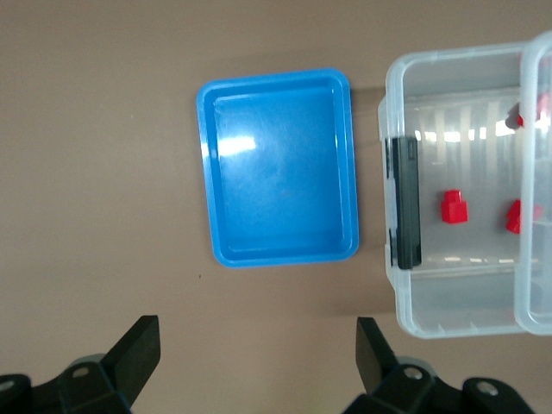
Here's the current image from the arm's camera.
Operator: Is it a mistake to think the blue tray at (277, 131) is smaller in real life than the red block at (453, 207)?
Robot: Yes
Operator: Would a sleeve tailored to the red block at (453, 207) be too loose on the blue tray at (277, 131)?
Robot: No
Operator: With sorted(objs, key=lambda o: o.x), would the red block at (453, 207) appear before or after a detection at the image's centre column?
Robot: After
